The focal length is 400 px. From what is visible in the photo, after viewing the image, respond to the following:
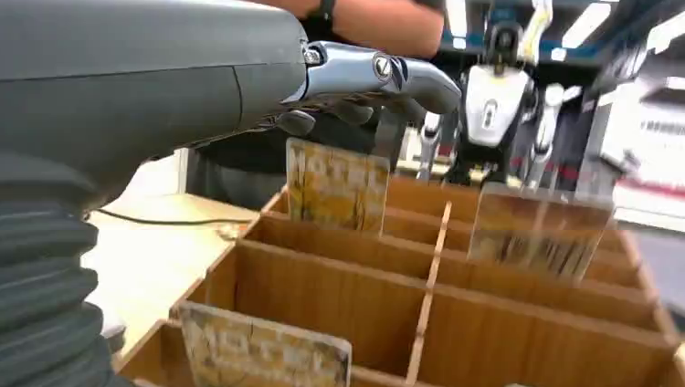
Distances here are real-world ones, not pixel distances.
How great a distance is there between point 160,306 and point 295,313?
17.2 cm

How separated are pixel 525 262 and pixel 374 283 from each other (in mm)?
75

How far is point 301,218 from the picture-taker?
231 mm

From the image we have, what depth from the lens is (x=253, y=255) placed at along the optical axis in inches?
8.07

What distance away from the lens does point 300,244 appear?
226 mm

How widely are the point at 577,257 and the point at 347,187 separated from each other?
0.12 metres

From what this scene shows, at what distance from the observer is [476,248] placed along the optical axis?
19.4cm

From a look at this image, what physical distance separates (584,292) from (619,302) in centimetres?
1.5

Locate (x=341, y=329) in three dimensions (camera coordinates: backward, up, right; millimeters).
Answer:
(-199, -69, -1)

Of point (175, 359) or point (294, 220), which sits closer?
point (175, 359)

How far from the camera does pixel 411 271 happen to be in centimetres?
20.7

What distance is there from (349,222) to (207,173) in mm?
570

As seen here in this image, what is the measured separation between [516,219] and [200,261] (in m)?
0.34

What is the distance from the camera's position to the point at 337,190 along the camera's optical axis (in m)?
0.22

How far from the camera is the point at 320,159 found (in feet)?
0.69

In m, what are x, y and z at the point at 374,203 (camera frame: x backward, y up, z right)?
(-0.215, -0.005, 0.018)

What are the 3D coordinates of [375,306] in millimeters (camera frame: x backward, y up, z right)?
(-190, -55, 16)

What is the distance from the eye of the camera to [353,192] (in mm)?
216

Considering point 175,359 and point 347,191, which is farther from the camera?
point 347,191

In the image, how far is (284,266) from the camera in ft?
0.66
